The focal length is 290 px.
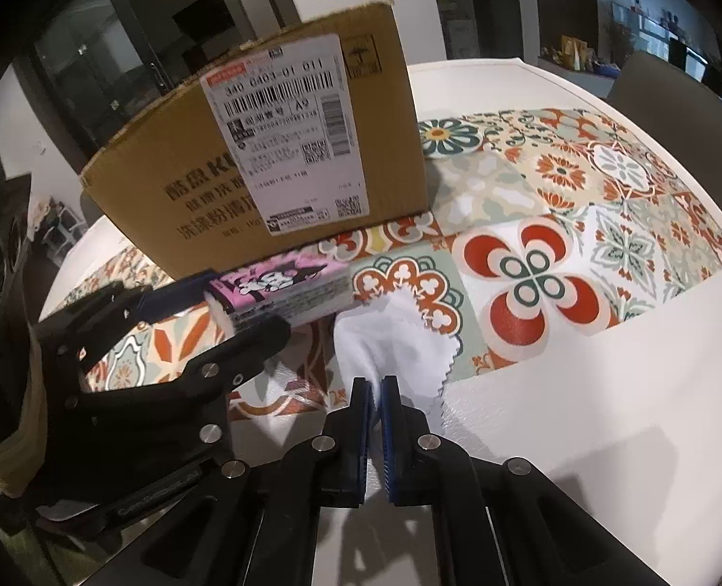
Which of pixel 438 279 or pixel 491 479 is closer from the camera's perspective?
pixel 491 479

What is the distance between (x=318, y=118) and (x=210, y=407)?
0.476 ft

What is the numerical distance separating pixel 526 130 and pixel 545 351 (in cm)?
25.2

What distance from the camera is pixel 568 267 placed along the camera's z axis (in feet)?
0.504

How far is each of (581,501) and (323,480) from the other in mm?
130

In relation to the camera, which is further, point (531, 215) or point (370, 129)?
point (531, 215)

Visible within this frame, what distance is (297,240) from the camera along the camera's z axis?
0.694 ft

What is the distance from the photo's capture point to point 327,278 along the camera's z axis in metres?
0.138

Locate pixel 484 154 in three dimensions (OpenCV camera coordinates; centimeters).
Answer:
(11.3, -13.1, 23.4)

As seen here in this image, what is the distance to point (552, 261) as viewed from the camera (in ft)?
0.523

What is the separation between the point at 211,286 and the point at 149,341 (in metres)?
0.150

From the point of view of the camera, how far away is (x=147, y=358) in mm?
211

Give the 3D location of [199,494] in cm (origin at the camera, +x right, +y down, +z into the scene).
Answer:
(-4.1, 4.9, 5.2)

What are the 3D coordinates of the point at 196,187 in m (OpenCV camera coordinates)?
(-0.105, -0.068, 0.157)

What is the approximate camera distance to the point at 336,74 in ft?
0.384

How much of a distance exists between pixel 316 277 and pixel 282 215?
0.077 meters

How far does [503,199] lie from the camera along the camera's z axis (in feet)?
0.649

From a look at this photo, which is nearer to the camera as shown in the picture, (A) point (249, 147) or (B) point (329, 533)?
(B) point (329, 533)

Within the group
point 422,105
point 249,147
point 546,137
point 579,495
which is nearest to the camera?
point 579,495

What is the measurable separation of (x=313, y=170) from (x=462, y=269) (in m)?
0.109

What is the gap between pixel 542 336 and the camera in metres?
0.137

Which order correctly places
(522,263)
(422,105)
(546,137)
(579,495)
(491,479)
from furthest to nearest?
(422,105)
(546,137)
(522,263)
(579,495)
(491,479)

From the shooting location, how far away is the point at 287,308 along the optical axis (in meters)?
0.137
